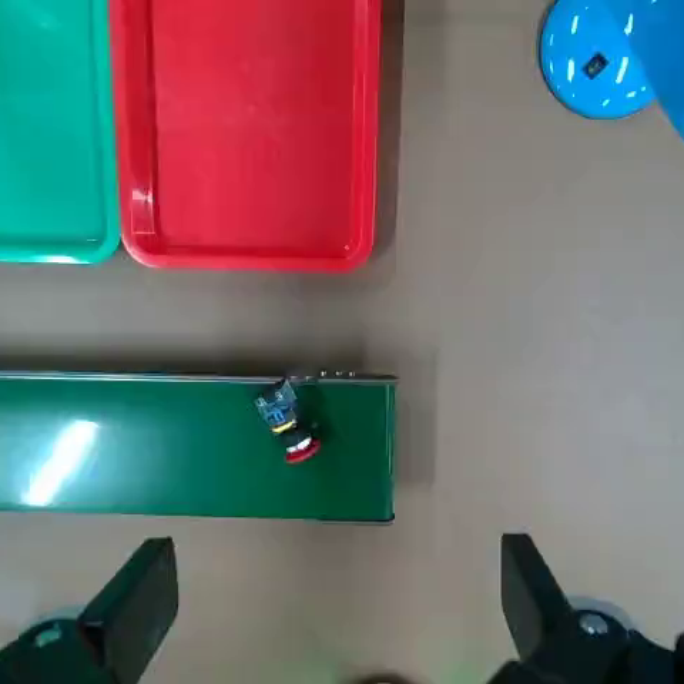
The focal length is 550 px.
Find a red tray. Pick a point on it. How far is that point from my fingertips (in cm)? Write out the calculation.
Where the fingertips would meet: pixel (343, 537), depth ≈ 15.6 cm
Red tray: pixel (247, 99), depth ≈ 56.8 cm
Forward = object depth - fingertip depth = 56.8 - 15.6 = 41.2 cm
Right of the fingertips ≈ -12.2 cm
Down from the fingertips ≈ -30.9 cm
Total distance = sqrt(forward^2 + right^2 + down^2) = sqrt(41.2^2 + (-12.2)^2 + (-30.9)^2) = 52.9 cm
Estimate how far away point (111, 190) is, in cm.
56.6
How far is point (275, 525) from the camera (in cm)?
66.3
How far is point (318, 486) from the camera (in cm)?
58.0
